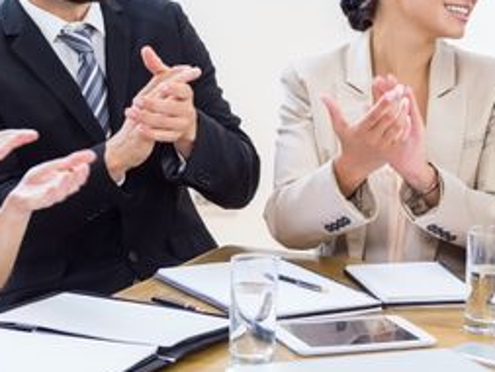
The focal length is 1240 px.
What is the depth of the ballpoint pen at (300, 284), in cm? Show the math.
Edge pixels: (278, 276), (323, 290)
Real size parallel to the image plane ≈ 7.7 cm
Apparent size = √((323 − 278)² + (290 − 276)²) = 47 px
Distance = focal length × real size ÷ apparent size = 1240 × 7.7 ÷ 47 = 203.1 cm
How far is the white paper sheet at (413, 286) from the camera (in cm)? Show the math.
Edge pixels: (356, 283), (465, 283)
Real size parallel to the image plane ≈ 18.4 cm
Apparent size = 465 − 356 = 109 px
Distance = focal length × real size ÷ apparent size = 1240 × 18.4 ÷ 109 = 209.3 cm
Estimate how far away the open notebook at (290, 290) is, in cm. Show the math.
Edge pixels: (155, 276), (378, 306)
Real size parallel to the image plane ≈ 36.2 cm
Apparent size = √((378 − 155)² + (306 − 276)²) = 225 px
Distance = focal length × real size ÷ apparent size = 1240 × 36.2 ÷ 225 = 199.5 cm
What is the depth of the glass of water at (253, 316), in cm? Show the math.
Edge pixels: (253, 256), (252, 363)
Real size parallel to the image plane ≈ 14.2 cm
Apparent size = √((253 − 252)² + (363 − 256)²) = 107 px
Distance = focal length × real size ÷ apparent size = 1240 × 14.2 ÷ 107 = 164.6 cm
